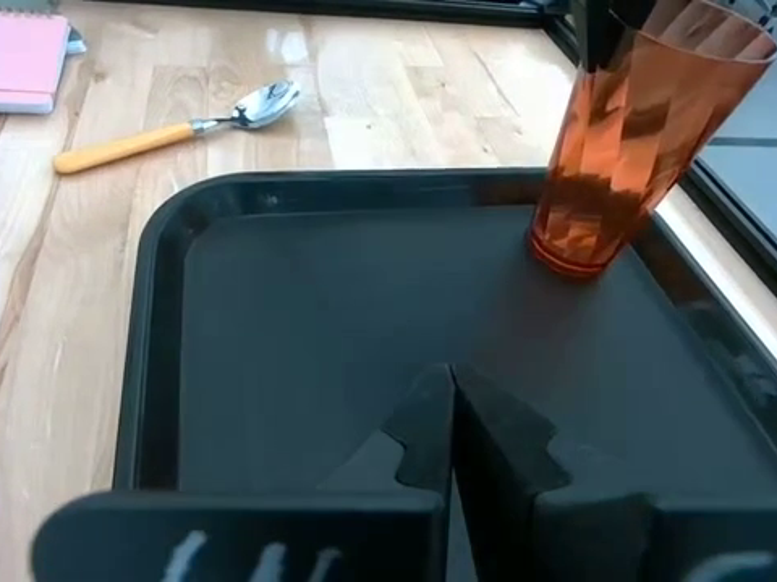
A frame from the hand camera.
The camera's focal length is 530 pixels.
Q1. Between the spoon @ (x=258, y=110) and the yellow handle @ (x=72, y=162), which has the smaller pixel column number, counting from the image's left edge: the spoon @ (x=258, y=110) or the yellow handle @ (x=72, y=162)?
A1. The yellow handle.

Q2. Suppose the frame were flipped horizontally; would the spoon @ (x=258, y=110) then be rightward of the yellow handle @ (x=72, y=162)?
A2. No.

